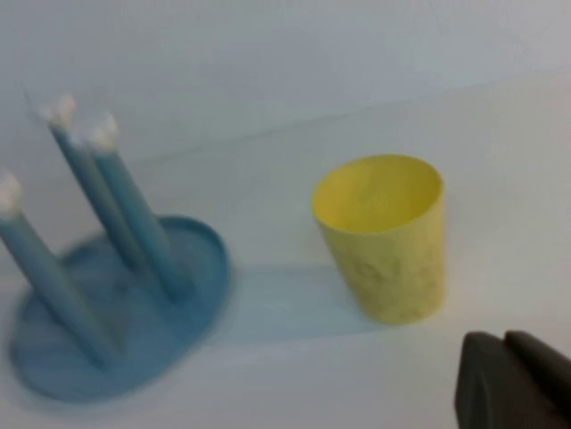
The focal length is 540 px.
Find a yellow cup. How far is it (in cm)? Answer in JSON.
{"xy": [384, 236], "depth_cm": 28.3}
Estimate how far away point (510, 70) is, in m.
0.561
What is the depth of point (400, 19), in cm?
52.3
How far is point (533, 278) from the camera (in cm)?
35.0
